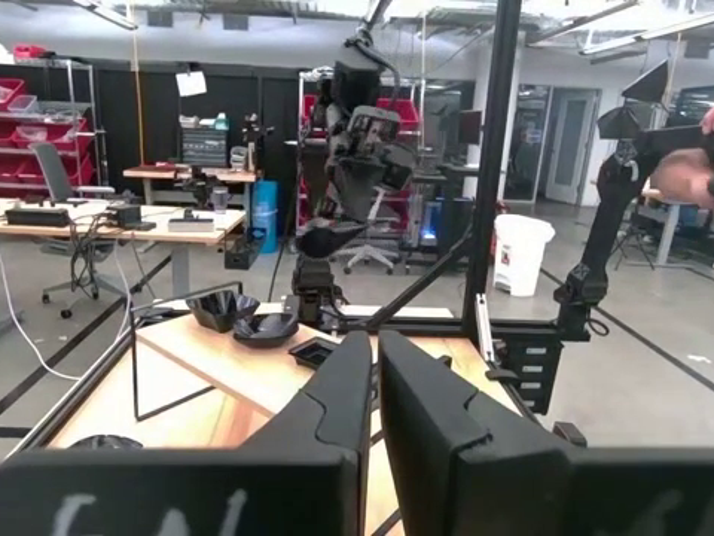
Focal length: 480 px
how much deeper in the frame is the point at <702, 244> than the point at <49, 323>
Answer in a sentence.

Relative to the point at <49, 323>, the point at <702, 244> is further back by 250 cm.

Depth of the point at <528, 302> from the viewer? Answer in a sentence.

Judging by eye, the point at <528, 302> is 375 cm from the camera.

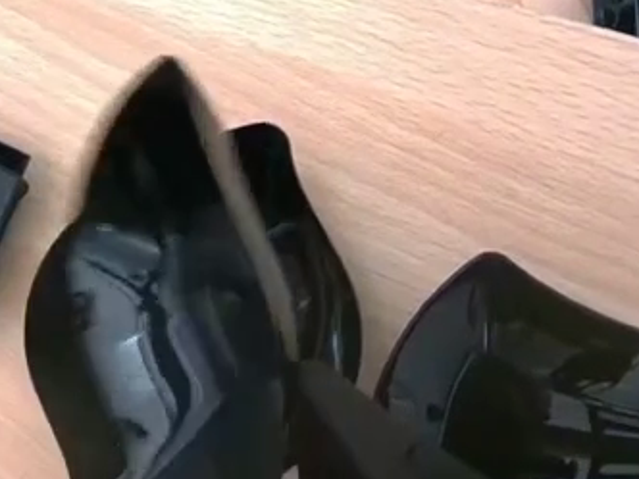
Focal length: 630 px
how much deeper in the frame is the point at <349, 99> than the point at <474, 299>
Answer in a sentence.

Relative to the point at <474, 299>, the point at <349, 99> is further back by 5 cm.

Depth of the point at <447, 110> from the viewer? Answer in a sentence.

Judging by eye, the point at <447, 110> is 17 cm from the camera.

